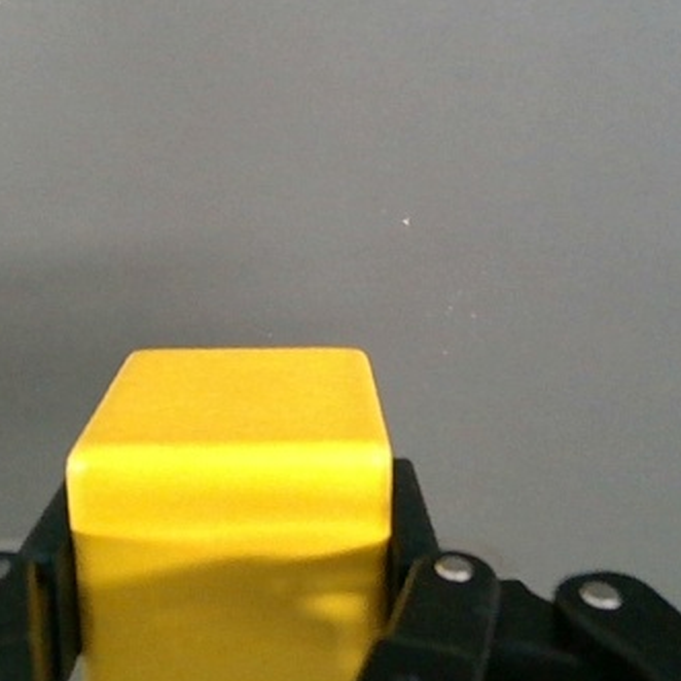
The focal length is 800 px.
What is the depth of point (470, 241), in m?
0.554
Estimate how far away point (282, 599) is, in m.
0.118
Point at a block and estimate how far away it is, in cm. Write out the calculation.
Location: (229, 525)
Edge pixels: (73, 533), (391, 533)
Size in the image = 391 - 73 = 318 px
Actual size: about 4.7 cm
Distance from the camera = focal length * actual size / size in the image = 800 * 4.7 / 318 = 11.8 cm
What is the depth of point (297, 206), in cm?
54.5
